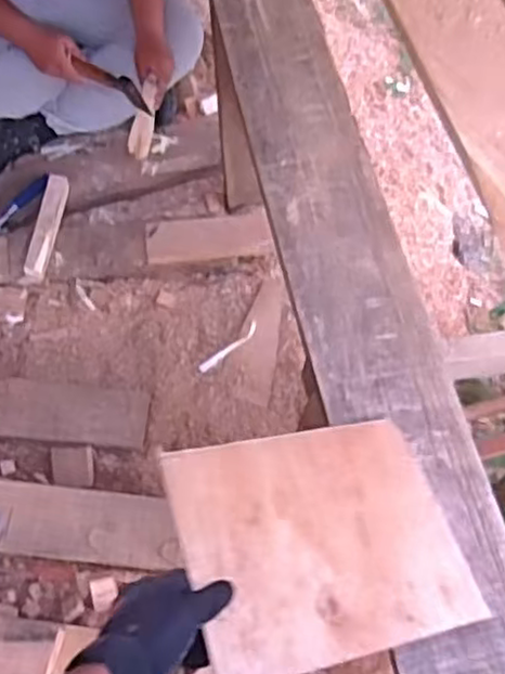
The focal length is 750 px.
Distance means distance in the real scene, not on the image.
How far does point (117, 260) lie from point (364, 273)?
0.800 metres

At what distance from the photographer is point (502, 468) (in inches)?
60.91

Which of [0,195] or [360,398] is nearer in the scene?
[360,398]

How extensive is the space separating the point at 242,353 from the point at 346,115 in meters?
0.688

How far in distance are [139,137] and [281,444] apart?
108.2 centimetres

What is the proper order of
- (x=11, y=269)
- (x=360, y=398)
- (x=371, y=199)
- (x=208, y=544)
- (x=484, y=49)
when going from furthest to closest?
(x=11, y=269), (x=484, y=49), (x=371, y=199), (x=360, y=398), (x=208, y=544)

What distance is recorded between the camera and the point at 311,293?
0.918 metres

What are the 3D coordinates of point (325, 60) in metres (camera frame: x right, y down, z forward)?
(0.106, -0.403, 1.069)

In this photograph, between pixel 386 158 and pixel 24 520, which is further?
pixel 386 158

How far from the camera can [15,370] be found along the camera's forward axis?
1.530m

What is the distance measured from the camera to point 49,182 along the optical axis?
159.6cm

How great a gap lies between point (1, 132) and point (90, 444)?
2.434 ft

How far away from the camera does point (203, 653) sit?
25.71 inches

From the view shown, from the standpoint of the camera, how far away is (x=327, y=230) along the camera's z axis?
955 mm

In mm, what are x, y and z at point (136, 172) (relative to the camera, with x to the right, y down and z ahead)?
(-270, -381, 1706)

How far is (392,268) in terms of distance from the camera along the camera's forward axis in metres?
0.931

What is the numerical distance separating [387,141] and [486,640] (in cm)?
165.2

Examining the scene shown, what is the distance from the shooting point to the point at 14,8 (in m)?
1.584

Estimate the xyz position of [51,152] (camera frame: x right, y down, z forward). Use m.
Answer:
(-0.475, -0.436, 1.730)

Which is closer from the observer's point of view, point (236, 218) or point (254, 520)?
point (254, 520)

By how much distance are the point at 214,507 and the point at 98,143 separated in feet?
4.169

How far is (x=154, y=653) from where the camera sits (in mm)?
589

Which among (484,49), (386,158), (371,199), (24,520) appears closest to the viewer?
(371,199)
